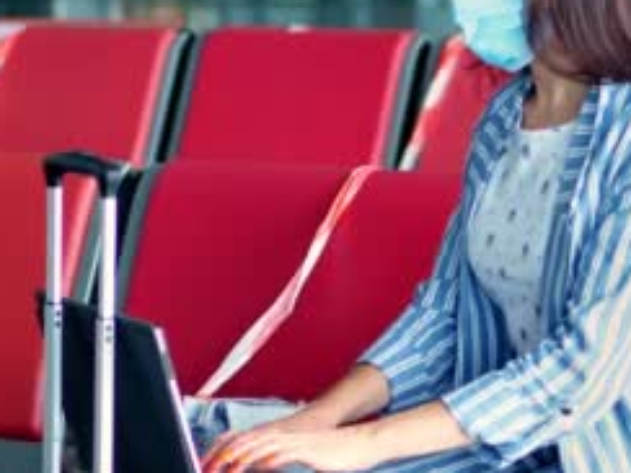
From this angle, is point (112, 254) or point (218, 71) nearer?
point (112, 254)

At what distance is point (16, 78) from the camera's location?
7506 millimetres

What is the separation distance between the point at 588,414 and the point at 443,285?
1.36 ft

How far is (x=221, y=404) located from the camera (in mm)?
4053

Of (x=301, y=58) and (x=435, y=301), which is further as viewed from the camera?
(x=301, y=58)

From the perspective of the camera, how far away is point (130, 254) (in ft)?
15.8

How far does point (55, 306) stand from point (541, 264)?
1.99 feet

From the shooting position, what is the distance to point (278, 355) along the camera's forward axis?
4.59 meters

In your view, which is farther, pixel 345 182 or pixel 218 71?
pixel 218 71

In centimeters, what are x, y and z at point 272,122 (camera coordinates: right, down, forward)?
(-10, -26, 704)

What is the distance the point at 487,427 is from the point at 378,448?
133 millimetres

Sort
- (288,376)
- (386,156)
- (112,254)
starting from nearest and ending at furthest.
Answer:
(112,254) < (288,376) < (386,156)

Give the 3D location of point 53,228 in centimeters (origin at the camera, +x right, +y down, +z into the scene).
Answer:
(-33, -1, 377)

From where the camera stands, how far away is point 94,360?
369 centimetres

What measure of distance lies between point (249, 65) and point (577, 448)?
3.52 metres

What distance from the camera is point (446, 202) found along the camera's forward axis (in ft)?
14.9

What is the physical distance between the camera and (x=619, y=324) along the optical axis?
3660 mm

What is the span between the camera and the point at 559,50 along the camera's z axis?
12.2ft

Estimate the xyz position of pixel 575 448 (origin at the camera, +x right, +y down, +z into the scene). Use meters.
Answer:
(0.31, 0.26, 3.71)

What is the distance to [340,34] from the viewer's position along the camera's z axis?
23.4 feet

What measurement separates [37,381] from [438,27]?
528 inches

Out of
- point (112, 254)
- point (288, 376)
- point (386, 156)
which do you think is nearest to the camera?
point (112, 254)

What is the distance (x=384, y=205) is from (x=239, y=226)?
27 centimetres
